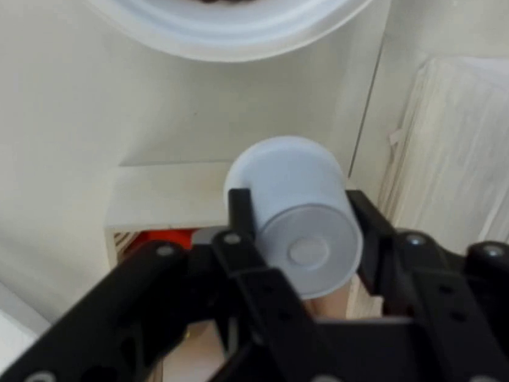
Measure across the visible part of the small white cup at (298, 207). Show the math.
Actual size ≈ 6.1 cm
Edge pixels: (257, 142), (346, 281)
Size in the image = √((346 - 257)² + (281 - 142)²) = 165 px
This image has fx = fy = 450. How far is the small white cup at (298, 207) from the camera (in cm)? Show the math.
Distance from the camera = focal length · actual size / size in the image = 450 · 6.1 / 165 = 16.6 cm
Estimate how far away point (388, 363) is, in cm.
8.4
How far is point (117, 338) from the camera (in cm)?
9.0
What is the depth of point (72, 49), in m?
0.231
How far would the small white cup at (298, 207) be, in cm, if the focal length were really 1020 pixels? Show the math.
Distance from the camera = focal length · actual size / size in the image = 1020 · 6.1 / 165 = 37.7 cm
